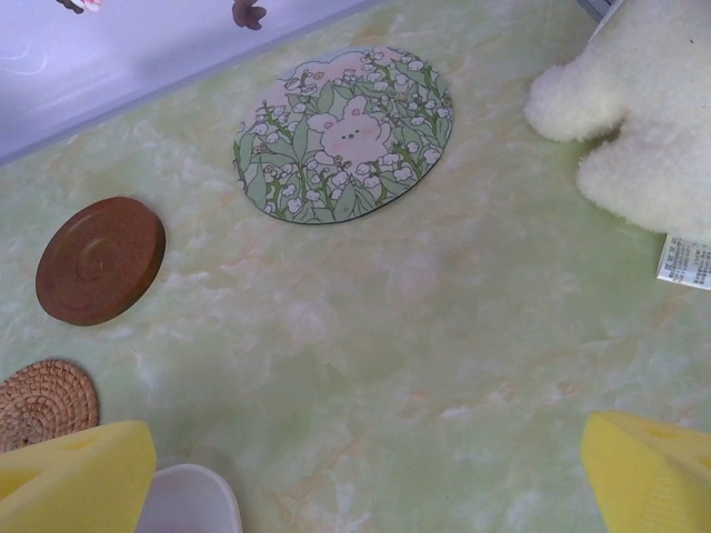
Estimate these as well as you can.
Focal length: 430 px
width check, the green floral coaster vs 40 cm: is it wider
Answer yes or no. no
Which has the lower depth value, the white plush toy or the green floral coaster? the white plush toy
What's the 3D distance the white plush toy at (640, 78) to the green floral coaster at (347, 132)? roughly 19.9 cm
